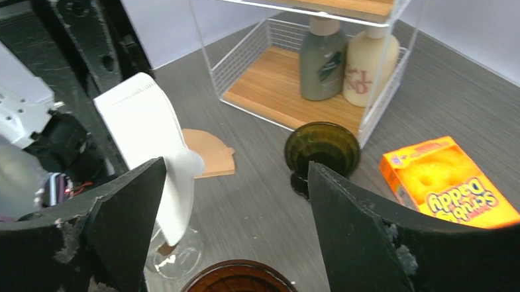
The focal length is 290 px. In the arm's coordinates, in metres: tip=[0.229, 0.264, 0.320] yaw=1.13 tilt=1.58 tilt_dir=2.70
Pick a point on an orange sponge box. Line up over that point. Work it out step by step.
Orange sponge box: pixel (438, 183)
Spot straight below the gripper: (279, 291)
Offset right in the image: about 0.230 m
Offset up in the image: about 0.114 m
Image right, in the arm's axes = (cos(yaw), sin(yaw)) = (cos(1.13), sin(1.13)) = (0.427, 0.904)
Image up, in the arm's axes = (-sin(yaw), cos(yaw)) = (-0.904, 0.427)
Move = offset right * image right + offset up * image up = 0.230 * (0.427, 0.904) + 0.114 * (-0.904, 0.427) = (-0.005, 0.257) m
New position = tip + move = (0.229, 0.264) + (-0.005, 0.257) = (0.224, 0.521) m
Length of the move = sqrt((-0.005)^2 + 0.257^2) = 0.257 m
Lined up before moving (within 0.02 m)? 0.257 >= 0.02, so no
